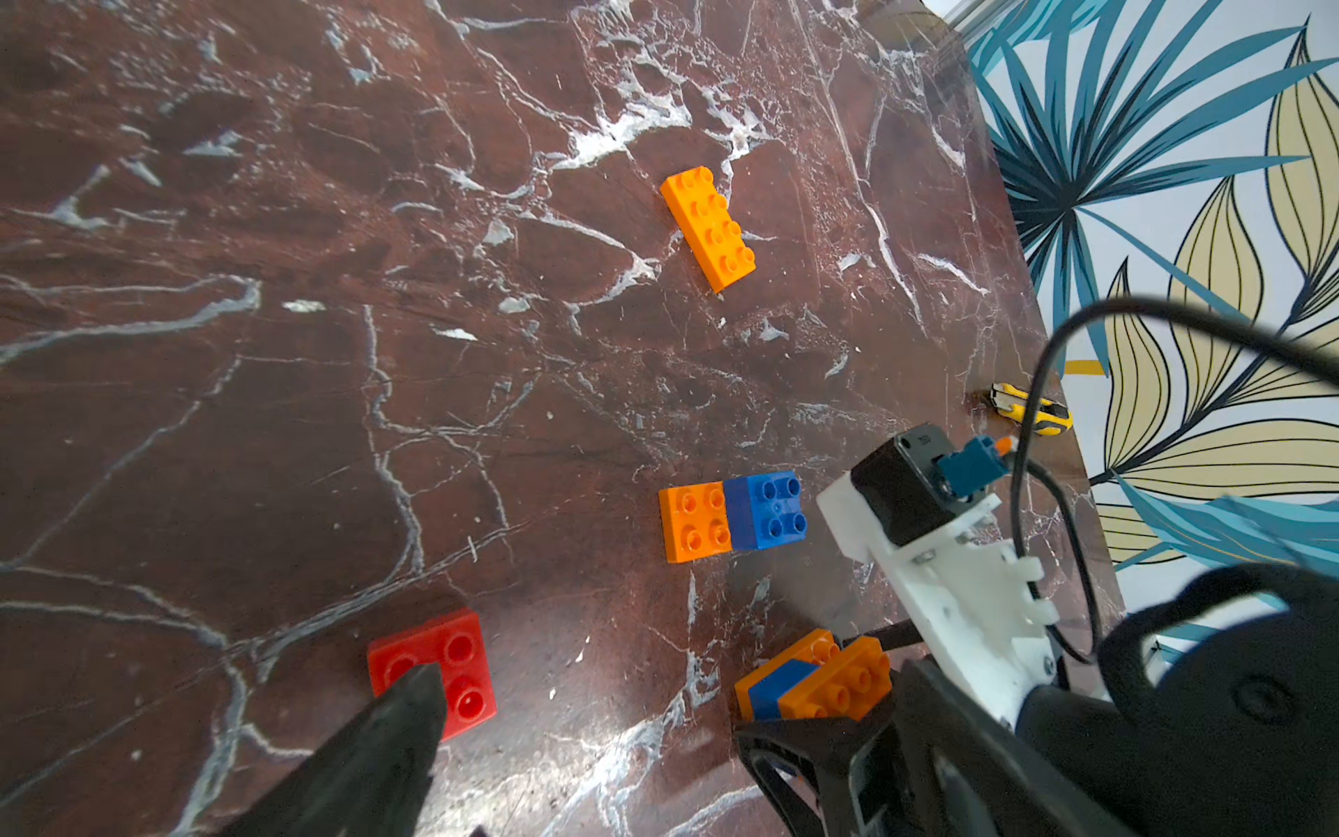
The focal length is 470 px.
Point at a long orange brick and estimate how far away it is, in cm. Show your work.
Position in the image: (709, 228)
Edge pixels: (681, 173), (738, 280)
Apparent size = √((738 − 681)² + (280 − 173)²) = 121 px
Physical size ≈ 6.4 cm
Depth = focal length × physical size / apparent size = 470 × 6.4 / 121 = 24.9 cm
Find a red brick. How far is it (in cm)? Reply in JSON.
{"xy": [462, 673], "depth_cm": 14.9}
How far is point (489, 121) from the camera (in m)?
0.218
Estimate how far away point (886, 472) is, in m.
0.169
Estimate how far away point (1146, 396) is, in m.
0.514
